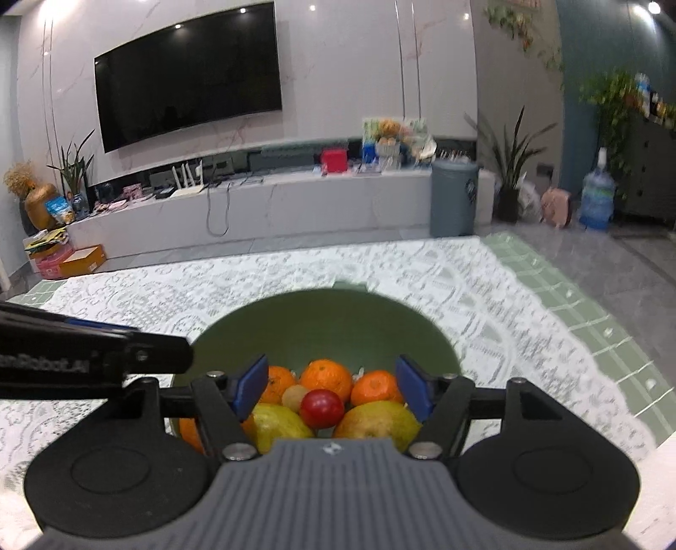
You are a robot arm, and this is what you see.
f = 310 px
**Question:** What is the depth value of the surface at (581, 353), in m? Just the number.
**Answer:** 0.28

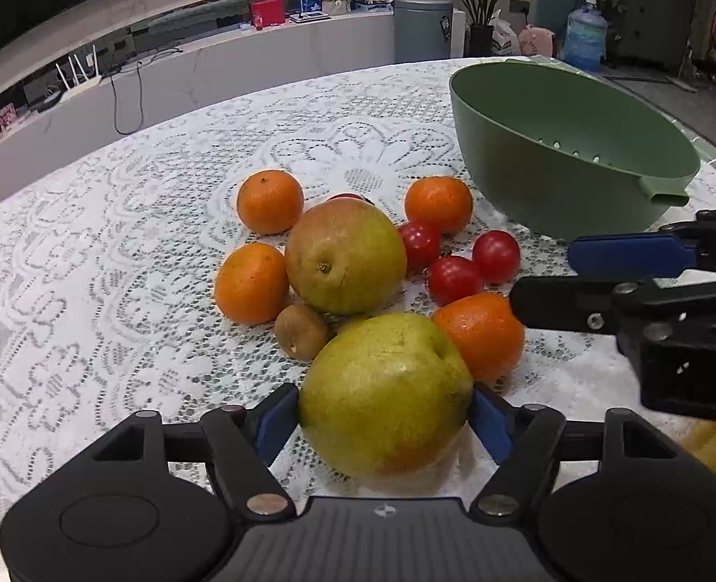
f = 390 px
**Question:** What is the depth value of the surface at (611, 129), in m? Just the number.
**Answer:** 0.29

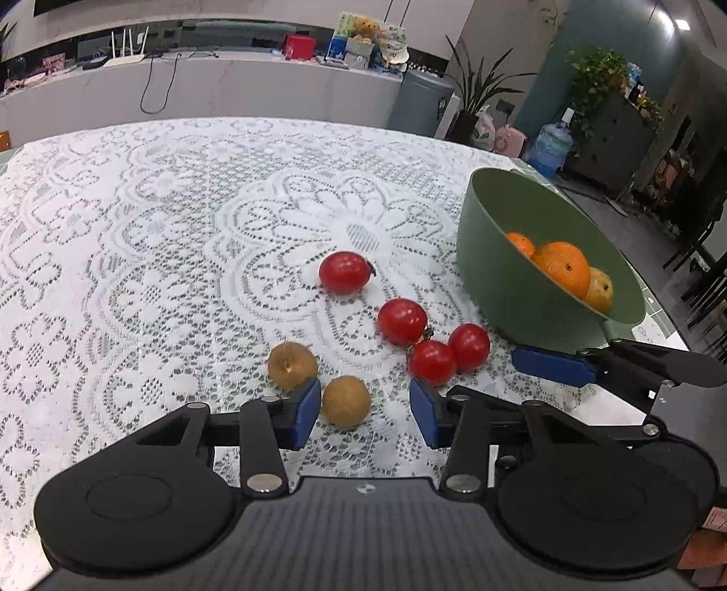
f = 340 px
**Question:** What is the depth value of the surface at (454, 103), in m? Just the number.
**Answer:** 1.65

